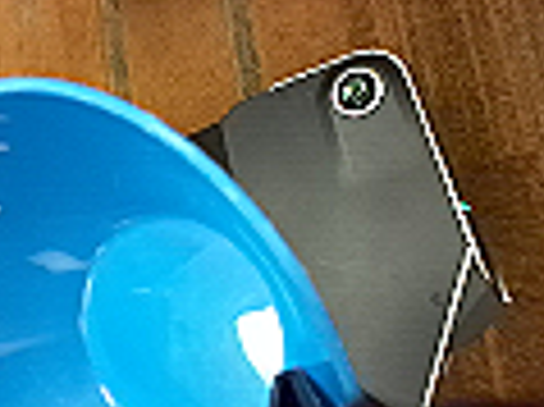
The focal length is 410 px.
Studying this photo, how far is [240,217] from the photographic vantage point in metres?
0.114

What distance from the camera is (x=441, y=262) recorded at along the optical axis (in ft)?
1.436

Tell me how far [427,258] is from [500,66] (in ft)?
1.255

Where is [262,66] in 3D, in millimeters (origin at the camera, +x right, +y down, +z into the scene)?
(-19, -266, 801)

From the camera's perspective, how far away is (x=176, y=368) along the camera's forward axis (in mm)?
165

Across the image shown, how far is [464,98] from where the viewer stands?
2.180ft

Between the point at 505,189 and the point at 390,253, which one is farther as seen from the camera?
the point at 505,189

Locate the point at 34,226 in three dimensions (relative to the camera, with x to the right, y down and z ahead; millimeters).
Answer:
(-91, 9, 152)

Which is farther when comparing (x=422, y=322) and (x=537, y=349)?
(x=537, y=349)

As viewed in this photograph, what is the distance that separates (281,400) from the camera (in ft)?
0.329

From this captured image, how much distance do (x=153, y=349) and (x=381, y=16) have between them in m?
0.709

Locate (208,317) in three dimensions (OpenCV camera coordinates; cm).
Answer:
(-2.5, 4.5, 16.2)

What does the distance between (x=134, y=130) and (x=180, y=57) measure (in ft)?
2.729

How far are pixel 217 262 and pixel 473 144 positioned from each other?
60.7 centimetres

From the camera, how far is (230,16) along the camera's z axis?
0.833m

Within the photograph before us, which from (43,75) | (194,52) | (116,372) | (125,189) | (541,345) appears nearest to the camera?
(125,189)

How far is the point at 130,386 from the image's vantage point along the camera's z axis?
170 mm

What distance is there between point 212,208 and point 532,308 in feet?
2.108

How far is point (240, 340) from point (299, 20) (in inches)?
28.92

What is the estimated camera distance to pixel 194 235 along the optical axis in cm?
16.0

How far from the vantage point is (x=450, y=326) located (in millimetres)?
426

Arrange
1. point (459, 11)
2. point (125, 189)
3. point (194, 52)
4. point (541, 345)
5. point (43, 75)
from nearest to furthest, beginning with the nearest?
point (125, 189) < point (541, 345) < point (459, 11) < point (194, 52) < point (43, 75)

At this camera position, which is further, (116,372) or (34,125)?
(116,372)
